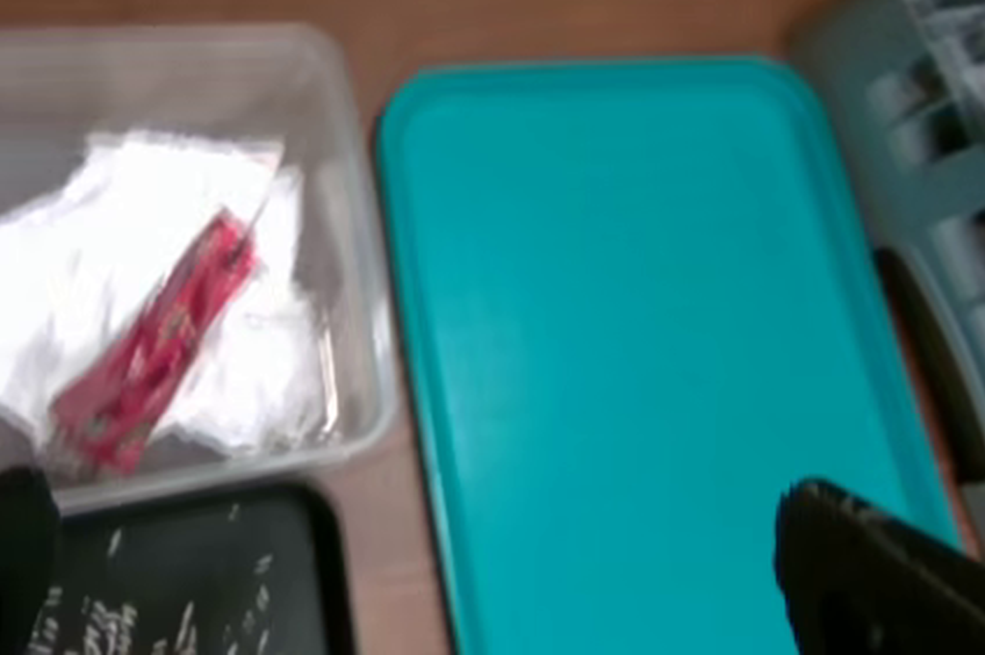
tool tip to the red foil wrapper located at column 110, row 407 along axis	0.18 m.
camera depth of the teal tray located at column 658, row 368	0.44 m.
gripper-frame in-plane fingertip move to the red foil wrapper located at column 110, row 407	Left 0.13 m, down 0.13 m.
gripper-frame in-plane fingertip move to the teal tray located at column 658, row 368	Right 0.14 m, down 0.19 m.
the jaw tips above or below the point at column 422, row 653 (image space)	Above.
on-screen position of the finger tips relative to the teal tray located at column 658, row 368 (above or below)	Below.
